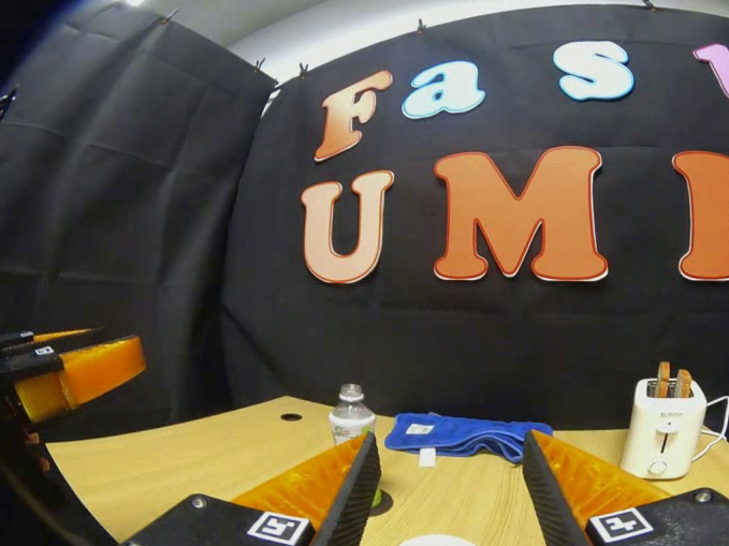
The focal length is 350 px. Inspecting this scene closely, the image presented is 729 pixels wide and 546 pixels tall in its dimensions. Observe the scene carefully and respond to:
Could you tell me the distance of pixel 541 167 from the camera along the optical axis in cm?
58.5

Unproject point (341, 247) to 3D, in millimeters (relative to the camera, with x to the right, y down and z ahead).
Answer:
(-58, -72, 854)

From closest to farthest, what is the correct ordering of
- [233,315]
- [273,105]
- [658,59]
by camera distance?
[658,59]
[233,315]
[273,105]

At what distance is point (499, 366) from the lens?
2.023 feet

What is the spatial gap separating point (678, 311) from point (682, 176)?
0.298 metres

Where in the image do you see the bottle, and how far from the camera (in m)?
(350,414), 0.377 m

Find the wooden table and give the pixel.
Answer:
(187, 470)

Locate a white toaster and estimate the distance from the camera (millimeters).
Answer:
(664,427), 274 millimeters

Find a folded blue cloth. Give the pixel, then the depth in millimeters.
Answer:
(465,432), 560 millimeters

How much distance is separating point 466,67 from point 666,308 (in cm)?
83.7

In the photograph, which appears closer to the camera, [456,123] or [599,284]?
[599,284]

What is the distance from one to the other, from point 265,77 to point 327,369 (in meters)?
1.429

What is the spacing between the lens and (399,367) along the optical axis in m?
0.736

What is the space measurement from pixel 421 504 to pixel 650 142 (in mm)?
839

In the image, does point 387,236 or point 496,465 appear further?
point 387,236

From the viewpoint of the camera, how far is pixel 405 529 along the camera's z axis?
1.039 feet

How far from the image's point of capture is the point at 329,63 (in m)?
1.118

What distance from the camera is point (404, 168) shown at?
2.563 ft

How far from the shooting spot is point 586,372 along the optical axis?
519 millimetres

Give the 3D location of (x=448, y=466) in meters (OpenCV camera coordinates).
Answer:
(0.125, 0.381, 0.493)

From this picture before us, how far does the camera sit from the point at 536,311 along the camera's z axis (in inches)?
22.79
